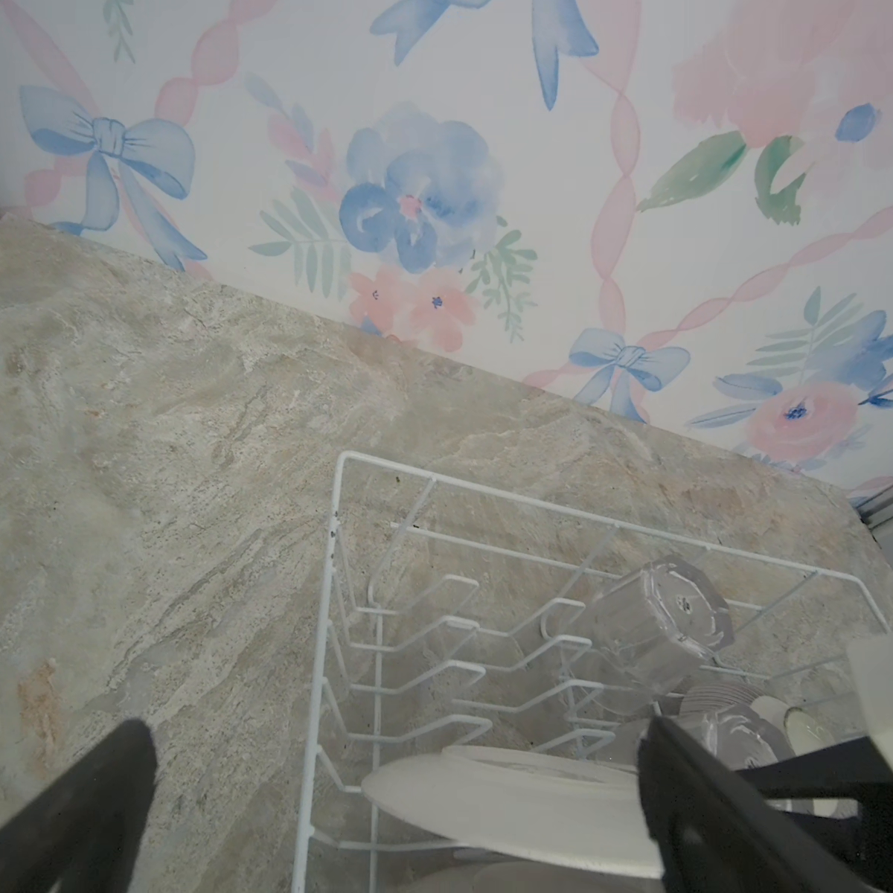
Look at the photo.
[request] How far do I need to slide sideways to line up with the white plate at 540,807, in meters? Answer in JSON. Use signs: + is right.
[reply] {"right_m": 0.058}
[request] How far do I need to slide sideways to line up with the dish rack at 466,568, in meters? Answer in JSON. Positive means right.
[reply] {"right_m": 0.062}
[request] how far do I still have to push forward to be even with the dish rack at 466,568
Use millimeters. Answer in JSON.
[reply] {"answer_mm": 280}
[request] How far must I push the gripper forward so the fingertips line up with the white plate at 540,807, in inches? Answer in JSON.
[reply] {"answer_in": 2.2}
